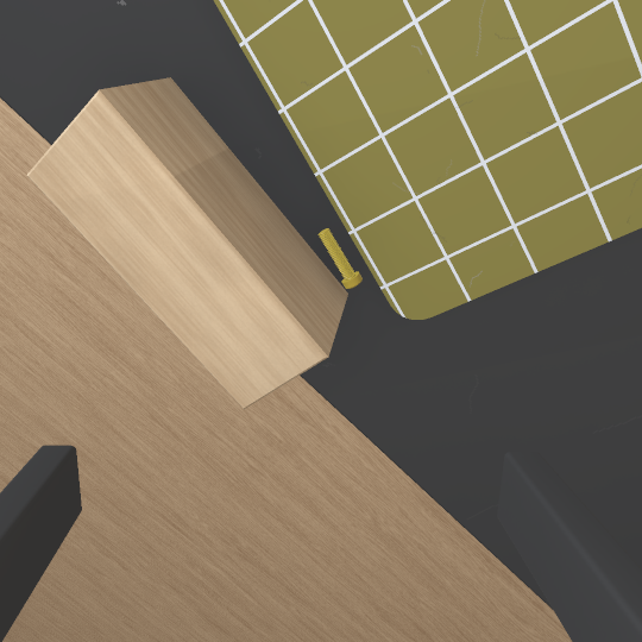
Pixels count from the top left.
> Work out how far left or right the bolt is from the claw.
Something like 2.0 cm to the right.
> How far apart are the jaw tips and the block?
Around 8.7 cm to the block.
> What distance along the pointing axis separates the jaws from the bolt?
Close to 11.0 cm.
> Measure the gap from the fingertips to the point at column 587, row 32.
I estimate 16.0 cm.
